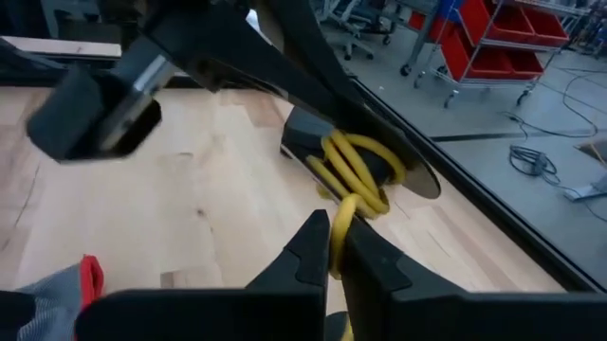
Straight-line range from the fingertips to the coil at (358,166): 3 centimetres.
